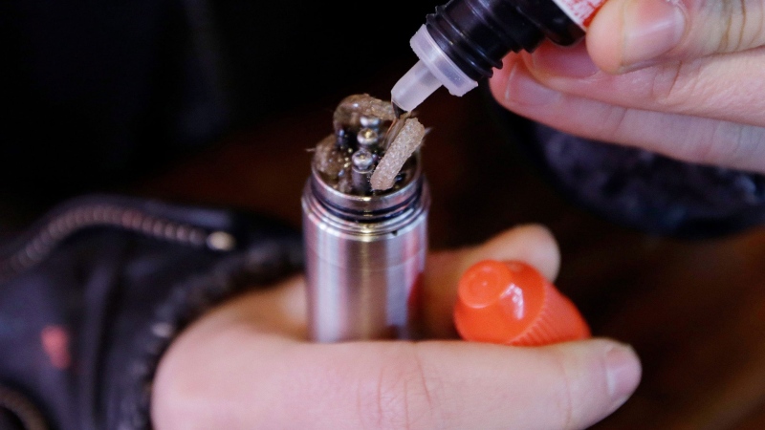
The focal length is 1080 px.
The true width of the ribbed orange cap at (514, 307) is 0.016 m.
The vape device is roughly 0.022 m across.
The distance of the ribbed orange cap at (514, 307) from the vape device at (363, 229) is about 0.035 m.
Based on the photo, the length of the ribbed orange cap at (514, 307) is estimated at 0.026 m.
